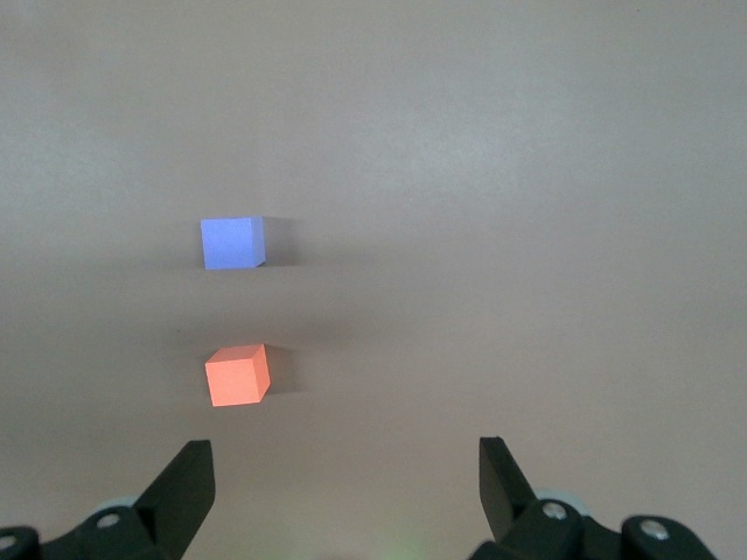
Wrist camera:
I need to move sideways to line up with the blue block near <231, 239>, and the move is 159 mm to the left.
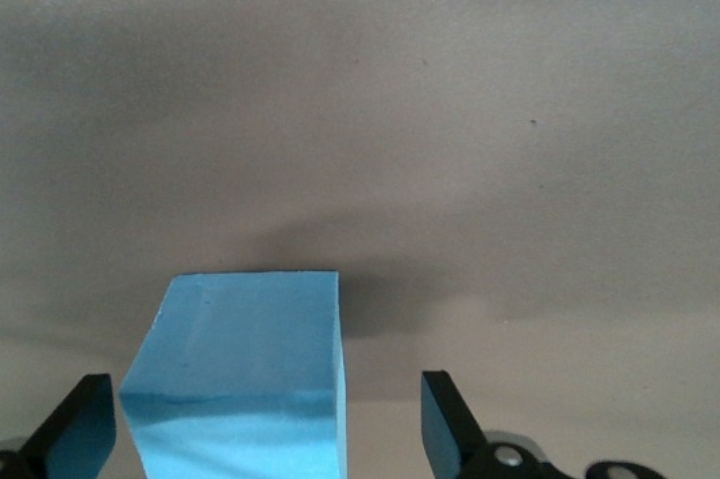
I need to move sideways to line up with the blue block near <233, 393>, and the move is 7 mm to the left.
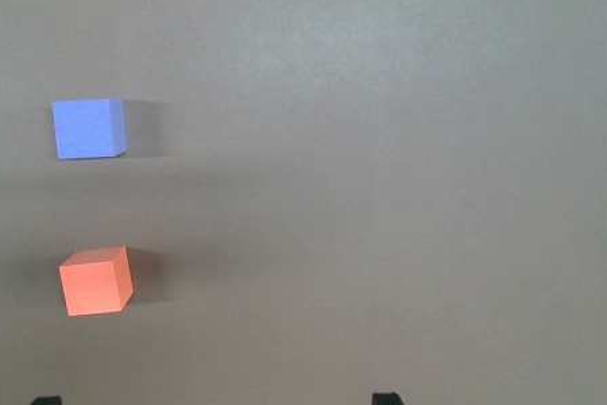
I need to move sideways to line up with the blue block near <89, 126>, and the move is 156 mm to the left.
